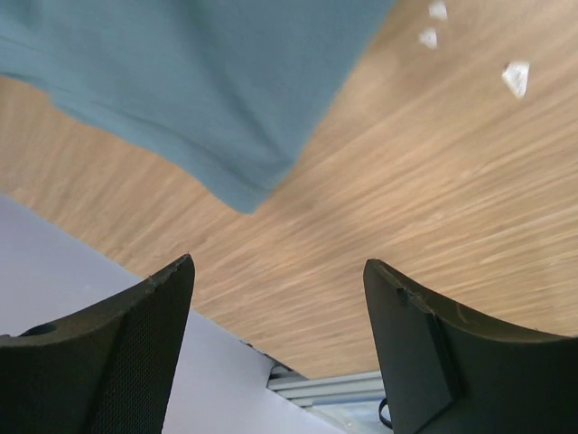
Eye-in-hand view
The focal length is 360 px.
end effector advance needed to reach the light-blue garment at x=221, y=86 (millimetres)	89
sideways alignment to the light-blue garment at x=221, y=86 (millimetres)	left 31
